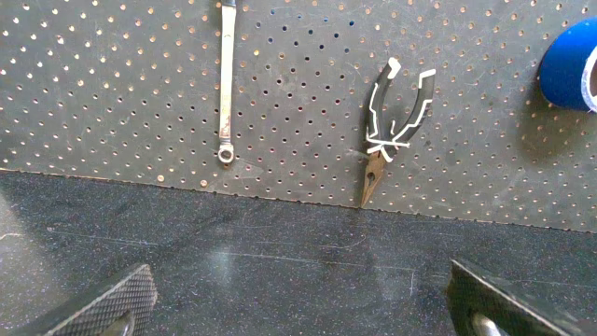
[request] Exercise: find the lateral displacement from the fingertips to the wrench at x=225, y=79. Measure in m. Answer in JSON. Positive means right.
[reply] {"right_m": -0.086}
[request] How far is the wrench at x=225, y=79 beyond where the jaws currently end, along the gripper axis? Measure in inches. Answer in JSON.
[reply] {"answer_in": 9.8}
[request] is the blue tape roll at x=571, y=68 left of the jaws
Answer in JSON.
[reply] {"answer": false}
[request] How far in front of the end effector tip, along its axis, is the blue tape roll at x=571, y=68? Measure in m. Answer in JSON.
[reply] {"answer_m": 0.238}
